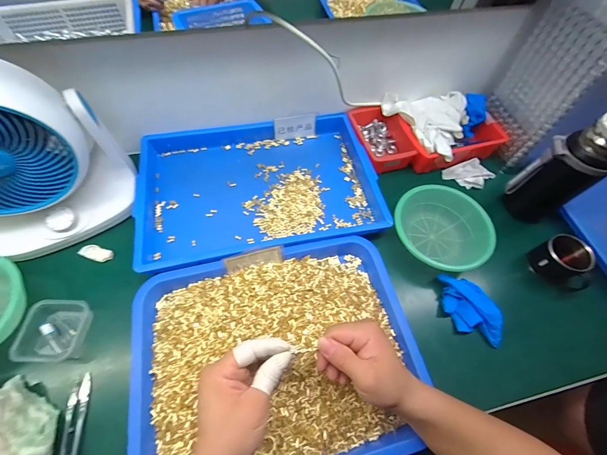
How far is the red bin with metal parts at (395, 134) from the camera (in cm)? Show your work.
Endpoints: (366, 107), (400, 169)
True size ≈ 14.9 cm
Size in the image = √((400 - 366)² + (169 - 107)²) = 71 px
Focal length ≈ 280 px
Distance from the camera = focal length × true size / size in the image = 280 × 14.9 / 71 = 58.8 cm
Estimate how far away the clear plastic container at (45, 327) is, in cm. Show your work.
Endpoints: (10, 359), (86, 302)
True size ≈ 13.9 cm
Size in the image = √((86 - 10)² + (359 - 302)²) = 95 px
Distance from the camera = focal length × true size / size in the image = 280 × 13.9 / 95 = 41.0 cm
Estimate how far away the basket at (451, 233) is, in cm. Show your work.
Endpoints: (394, 226), (494, 227)
True size ≈ 17.8 cm
Size in the image = √((494 - 394)² + (227 - 226)²) = 100 px
Distance from the camera = focal length × true size / size in the image = 280 × 17.8 / 100 = 49.8 cm
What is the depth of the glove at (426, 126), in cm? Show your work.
Endpoints: (381, 112), (466, 112)
True size ≈ 17.8 cm
Size in the image = 466 - 381 = 85 px
Distance from the camera = focal length × true size / size in the image = 280 × 17.8 / 85 = 58.6 cm
